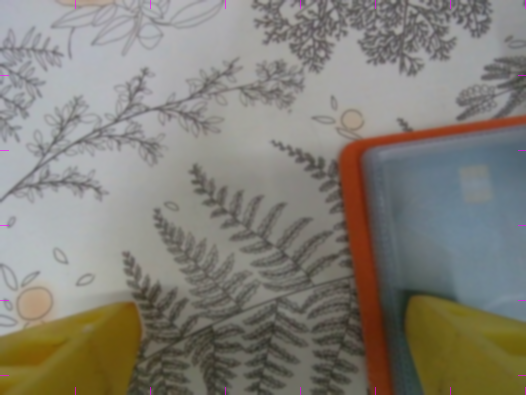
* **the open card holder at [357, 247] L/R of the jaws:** right
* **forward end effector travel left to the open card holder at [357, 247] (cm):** 1.7
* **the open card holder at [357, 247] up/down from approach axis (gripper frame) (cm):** up: 1.3
